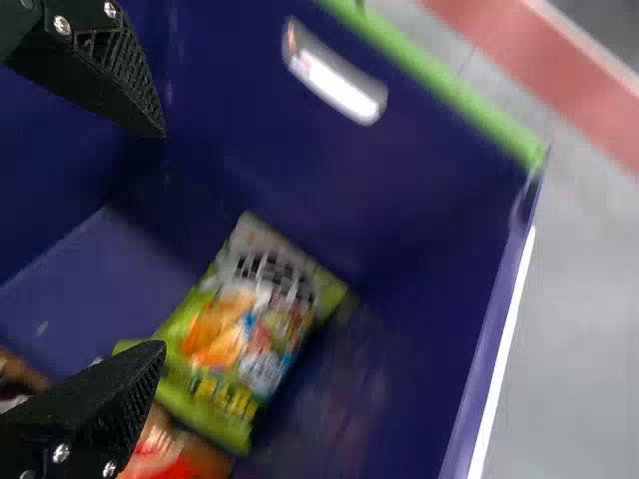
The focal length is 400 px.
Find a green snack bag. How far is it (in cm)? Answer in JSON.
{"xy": [238, 329], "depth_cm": 41.6}
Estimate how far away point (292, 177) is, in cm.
39.0
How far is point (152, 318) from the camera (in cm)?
43.3
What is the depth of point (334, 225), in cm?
40.5
